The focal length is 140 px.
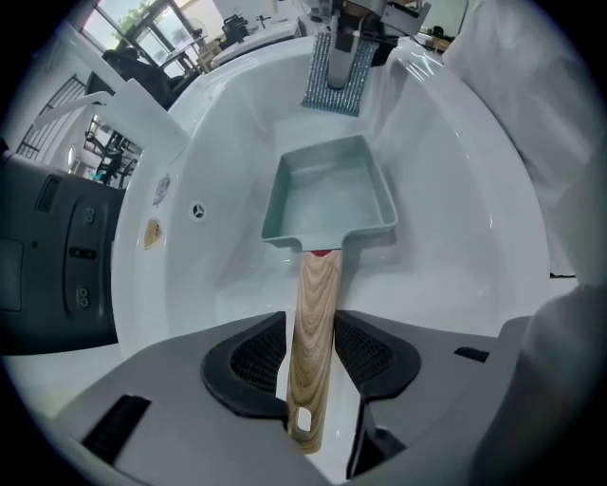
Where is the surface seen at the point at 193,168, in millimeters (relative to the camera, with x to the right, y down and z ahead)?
(-142, -91, 138)

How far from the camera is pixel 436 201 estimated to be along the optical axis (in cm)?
15.5

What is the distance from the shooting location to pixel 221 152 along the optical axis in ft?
0.582

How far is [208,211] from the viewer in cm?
16.3

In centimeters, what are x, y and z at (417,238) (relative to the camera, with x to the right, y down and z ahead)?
(14.8, -0.5, 16.6)

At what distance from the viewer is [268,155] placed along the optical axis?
0.884ft

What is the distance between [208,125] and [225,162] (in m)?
0.062

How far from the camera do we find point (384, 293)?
15.7 centimetres

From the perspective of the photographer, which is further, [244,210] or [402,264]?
[244,210]

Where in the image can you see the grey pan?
[326,195]

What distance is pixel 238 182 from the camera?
0.709ft

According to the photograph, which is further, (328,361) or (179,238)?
(179,238)

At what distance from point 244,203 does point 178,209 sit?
11.3cm

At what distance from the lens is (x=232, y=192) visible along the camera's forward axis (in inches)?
8.05

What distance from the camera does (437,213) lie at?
0.155 m

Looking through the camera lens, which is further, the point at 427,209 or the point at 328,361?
the point at 427,209

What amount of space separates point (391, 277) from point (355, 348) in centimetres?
12.6

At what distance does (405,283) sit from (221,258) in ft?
0.796
